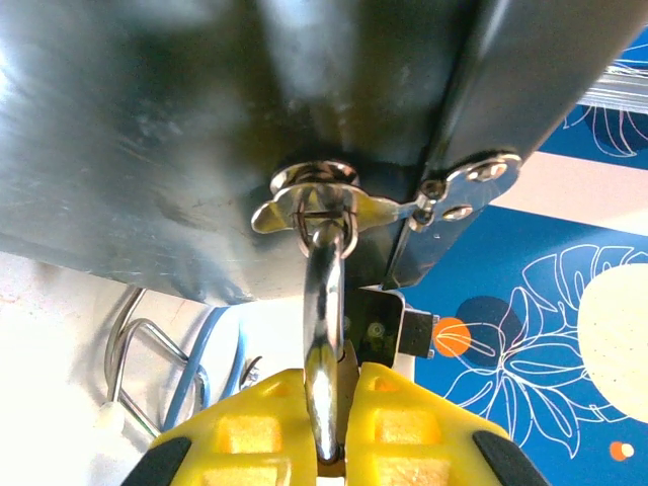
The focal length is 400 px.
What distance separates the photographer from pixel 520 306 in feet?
2.078

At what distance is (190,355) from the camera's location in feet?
0.915

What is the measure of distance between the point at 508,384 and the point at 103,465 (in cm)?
57.3

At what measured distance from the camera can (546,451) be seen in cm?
58.6

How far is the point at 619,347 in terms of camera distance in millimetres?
607

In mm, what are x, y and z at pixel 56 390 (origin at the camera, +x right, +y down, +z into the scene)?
(-116, 64, 171)

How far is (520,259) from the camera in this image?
0.649 metres

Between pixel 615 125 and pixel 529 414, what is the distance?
19.92 inches

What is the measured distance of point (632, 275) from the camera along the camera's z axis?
0.627m

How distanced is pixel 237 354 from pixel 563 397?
50.6 cm

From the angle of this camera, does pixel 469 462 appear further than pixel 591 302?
No

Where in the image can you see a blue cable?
(183, 387)

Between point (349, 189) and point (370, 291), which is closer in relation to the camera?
point (349, 189)

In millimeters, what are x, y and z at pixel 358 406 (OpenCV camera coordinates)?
(6, 30, 72)

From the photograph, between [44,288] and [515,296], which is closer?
[44,288]

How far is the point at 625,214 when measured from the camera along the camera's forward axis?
0.648m

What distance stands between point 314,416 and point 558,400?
0.675 meters

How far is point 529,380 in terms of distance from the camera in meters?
0.609
